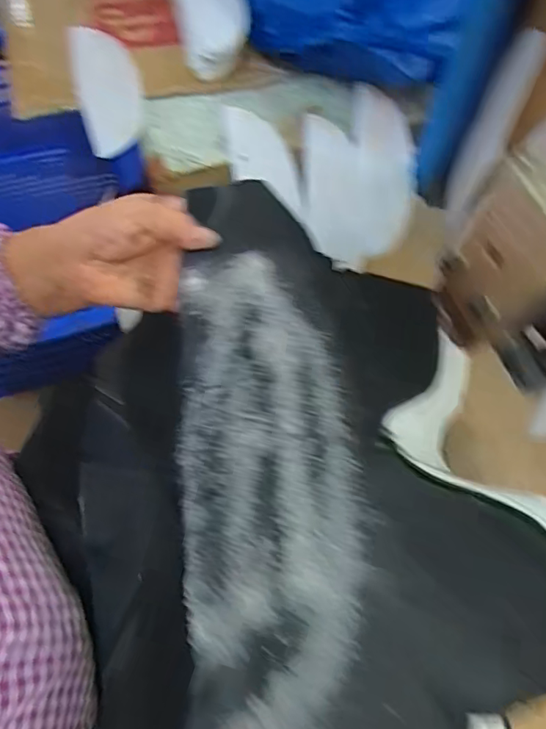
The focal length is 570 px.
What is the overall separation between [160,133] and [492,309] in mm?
544

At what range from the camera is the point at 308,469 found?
29.5 cm

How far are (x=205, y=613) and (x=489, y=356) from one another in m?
0.388

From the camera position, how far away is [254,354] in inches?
12.46

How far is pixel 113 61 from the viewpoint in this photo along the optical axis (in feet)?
2.237

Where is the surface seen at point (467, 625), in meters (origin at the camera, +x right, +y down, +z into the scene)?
(0.084, 0.113, 0.247)

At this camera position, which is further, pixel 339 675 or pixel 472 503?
pixel 472 503

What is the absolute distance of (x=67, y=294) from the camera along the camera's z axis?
39.3 centimetres

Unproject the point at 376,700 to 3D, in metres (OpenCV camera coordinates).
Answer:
(0.040, 0.131, 0.221)

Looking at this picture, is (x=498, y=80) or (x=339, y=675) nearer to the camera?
(x=339, y=675)

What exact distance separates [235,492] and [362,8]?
537mm

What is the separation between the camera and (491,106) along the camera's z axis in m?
0.594

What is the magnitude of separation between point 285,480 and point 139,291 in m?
0.186

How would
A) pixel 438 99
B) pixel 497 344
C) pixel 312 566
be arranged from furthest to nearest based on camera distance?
pixel 438 99, pixel 312 566, pixel 497 344

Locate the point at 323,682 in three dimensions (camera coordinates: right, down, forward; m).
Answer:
(0.020, 0.125, 0.224)

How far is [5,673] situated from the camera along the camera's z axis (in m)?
0.268

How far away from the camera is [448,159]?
0.686 metres

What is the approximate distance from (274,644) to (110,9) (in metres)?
0.788

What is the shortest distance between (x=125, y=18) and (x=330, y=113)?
29.1 cm

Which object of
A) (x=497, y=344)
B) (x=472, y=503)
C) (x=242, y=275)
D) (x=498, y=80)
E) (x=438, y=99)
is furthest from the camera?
(x=438, y=99)

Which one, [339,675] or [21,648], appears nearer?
[339,675]

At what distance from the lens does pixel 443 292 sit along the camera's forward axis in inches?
9.42

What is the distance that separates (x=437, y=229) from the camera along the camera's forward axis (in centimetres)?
64.5
